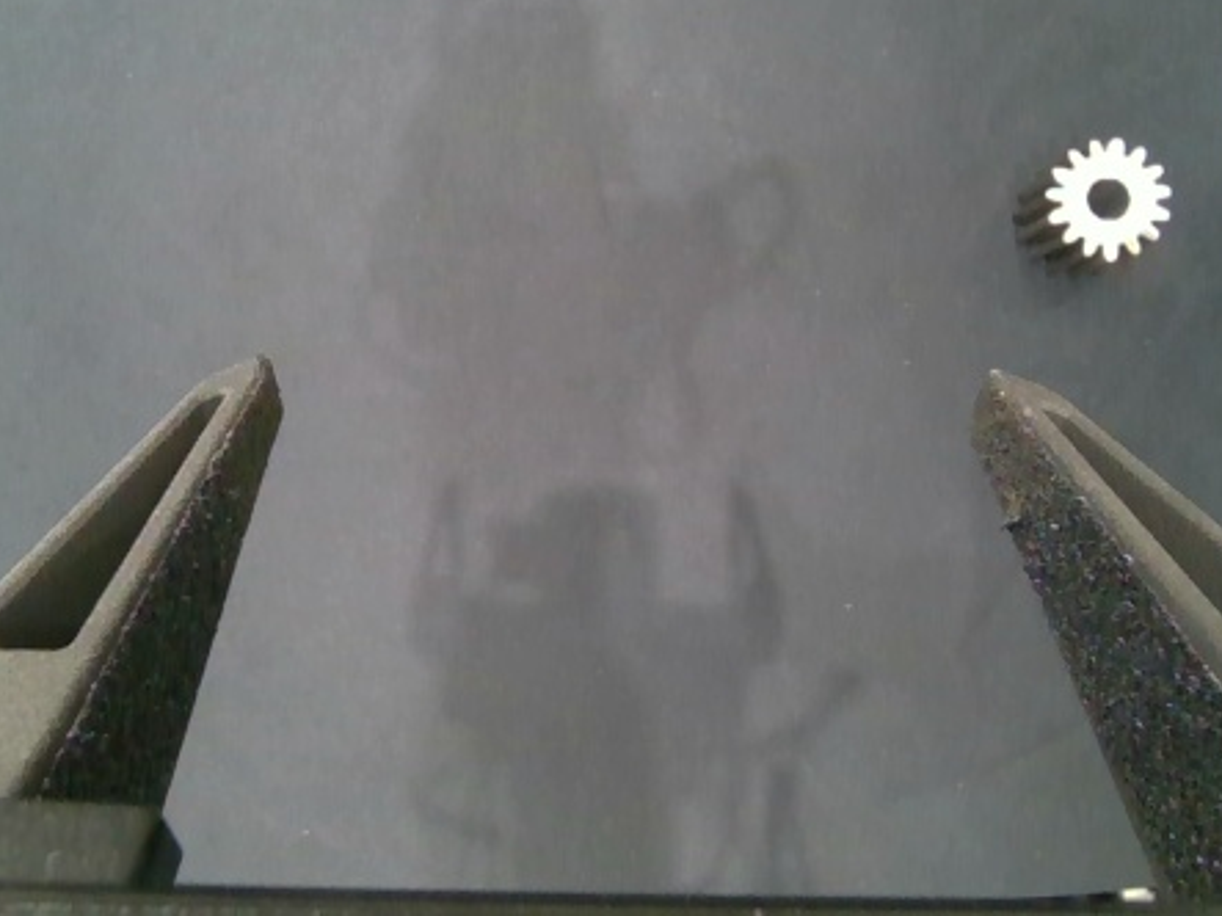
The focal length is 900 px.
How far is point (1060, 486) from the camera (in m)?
0.102
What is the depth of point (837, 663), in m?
0.329
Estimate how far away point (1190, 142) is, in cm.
33.5
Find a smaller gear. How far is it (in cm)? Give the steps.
Location: (1093, 211)
Endpoints: (1055, 165), (1136, 252)
Span in the image = √((1136 − 1055)² + (252 − 165)²) = 119 px
Real span ≈ 4.1 cm
Distance = focal length × real span ÷ span in the image = 900 × 4.1 ÷ 119 = 31.0 cm
